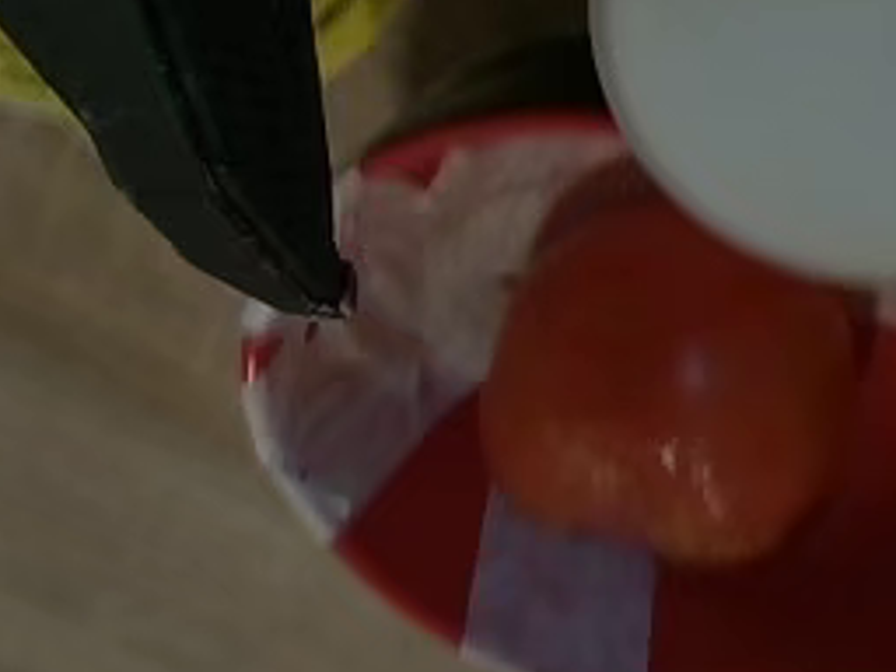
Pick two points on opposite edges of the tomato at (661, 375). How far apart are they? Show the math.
Physical size ≈ 6.7 cm
Edges: (504, 297), (842, 466)
Size in the image = √((842 - 504)² + (466 - 297)²) = 378 px
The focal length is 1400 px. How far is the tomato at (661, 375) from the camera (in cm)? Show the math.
Distance = focal length · physical size / size in the image = 1400 · 6.7 / 378 = 24.8 cm
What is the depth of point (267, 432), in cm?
23.6
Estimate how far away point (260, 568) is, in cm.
39.9
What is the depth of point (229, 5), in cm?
8.1
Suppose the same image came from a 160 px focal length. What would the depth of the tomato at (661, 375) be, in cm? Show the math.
Distance = focal length · physical size / size in the image = 160 · 6.7 / 378 = 2.8 cm
